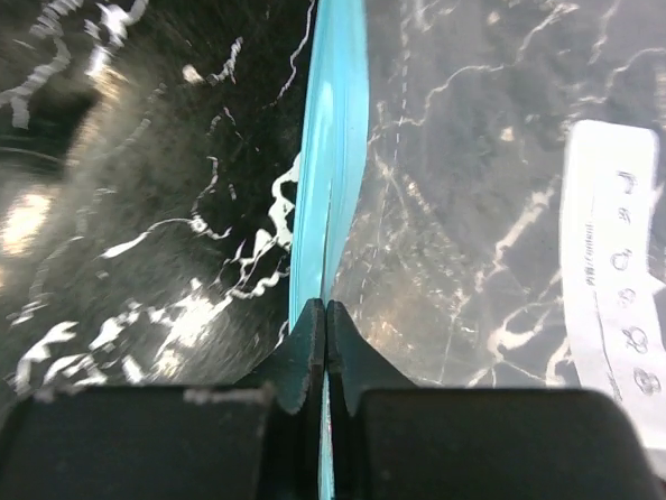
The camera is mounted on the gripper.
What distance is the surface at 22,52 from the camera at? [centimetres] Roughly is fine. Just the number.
15
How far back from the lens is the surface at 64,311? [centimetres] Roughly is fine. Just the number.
18
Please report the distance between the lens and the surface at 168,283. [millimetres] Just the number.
183
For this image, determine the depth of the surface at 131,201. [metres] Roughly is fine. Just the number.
0.17
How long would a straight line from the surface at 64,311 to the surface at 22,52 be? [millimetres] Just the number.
98
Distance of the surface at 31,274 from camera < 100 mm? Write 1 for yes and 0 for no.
0
